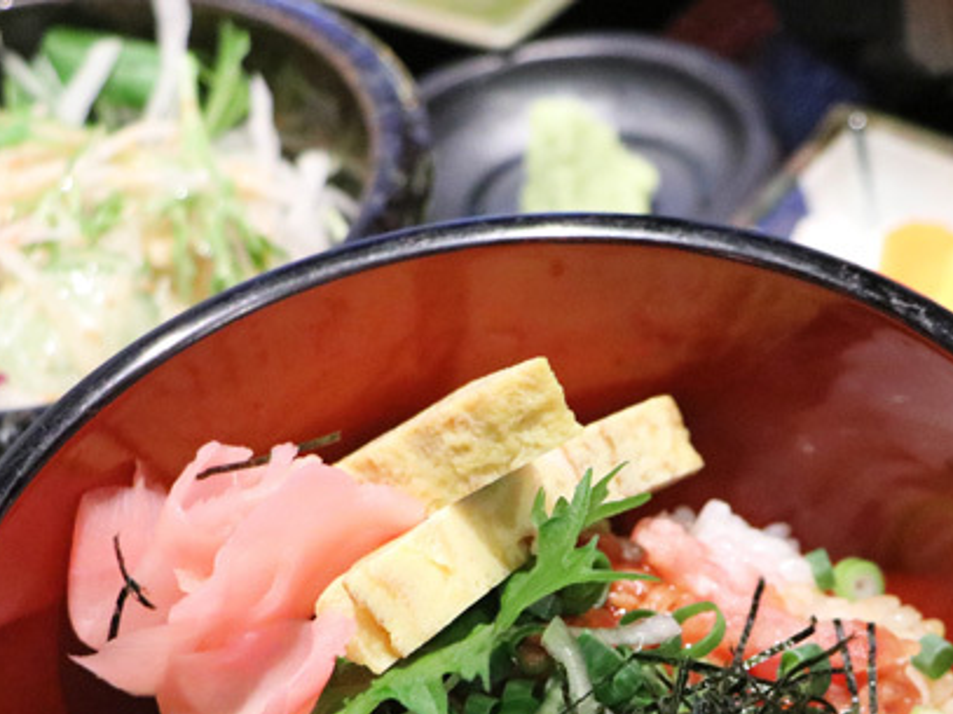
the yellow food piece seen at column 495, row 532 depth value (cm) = 26.4
